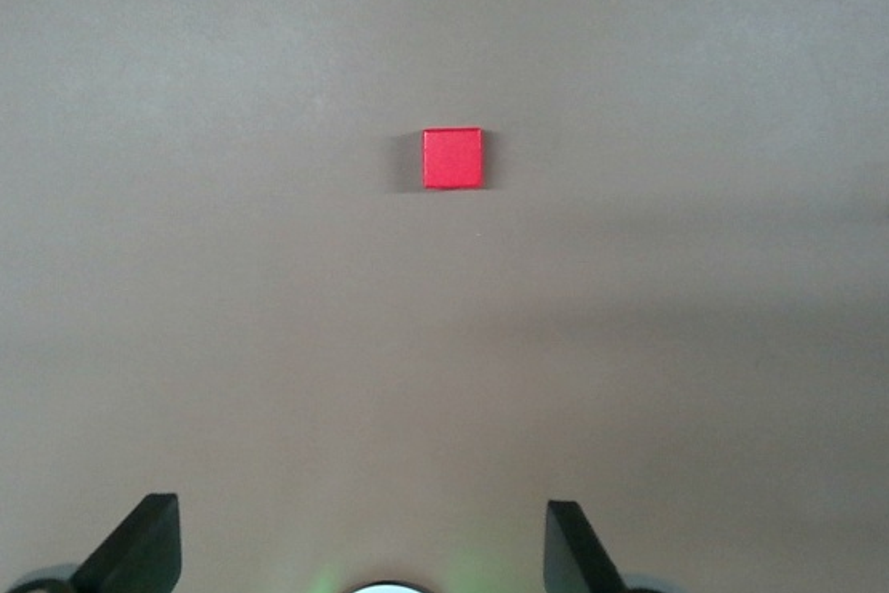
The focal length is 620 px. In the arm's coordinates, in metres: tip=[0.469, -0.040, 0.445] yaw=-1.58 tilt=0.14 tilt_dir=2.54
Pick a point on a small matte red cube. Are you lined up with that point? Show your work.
Small matte red cube: pixel (452, 151)
Spot straight below the gripper: (426, 274)
Gap right in the image ≈ 0.026 m
Gap up in the image ≈ 0.114 m
Image right, in the arm's axes = (cos(yaw), sin(yaw)) = (cos(-1.58), sin(-1.58)) = (-0.009, -1.000)
Image up, in the arm's axes = (-sin(yaw), cos(yaw)) = (1.000, -0.009)
Move = gap right · image right + gap up · image up = 0.026 · (-0.009, -1.000) + 0.114 · (1.000, -0.009) = (0.114, -0.027) m
Goal = tip + move = (0.469, -0.040) + (0.114, -0.027) = (0.583, -0.067) m
Distance to move = √(0.114² + (-0.027)²) = 0.117 m
Lined up (within 0.02 m)? 0.117 ≥ 0.02, so no
